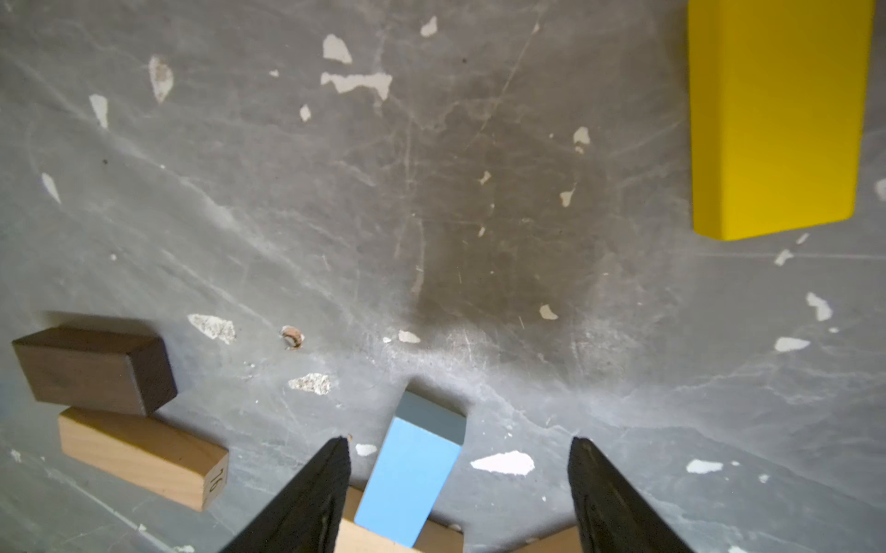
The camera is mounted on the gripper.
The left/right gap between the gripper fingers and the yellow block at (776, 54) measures 8 centimetres to the right.
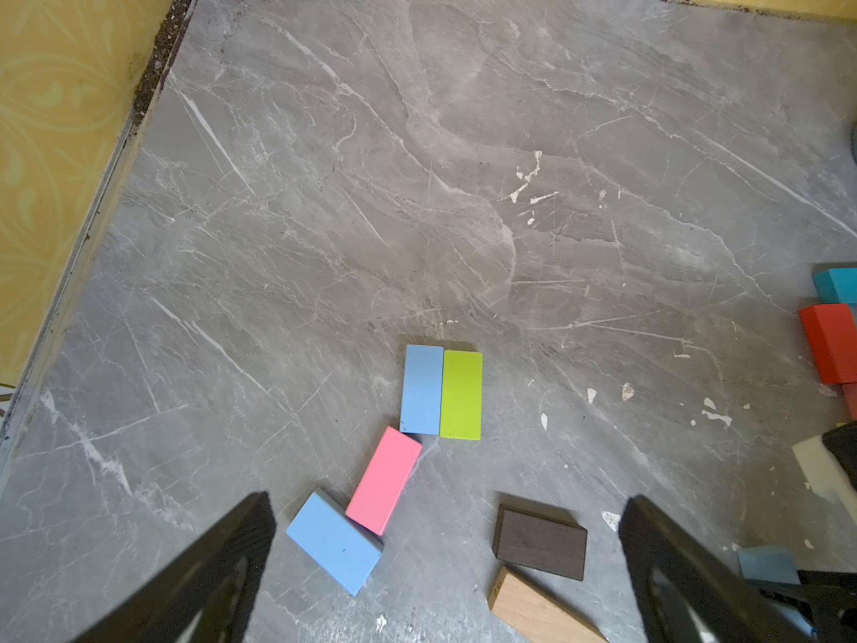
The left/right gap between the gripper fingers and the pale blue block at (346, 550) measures 6 centimetres to the left.
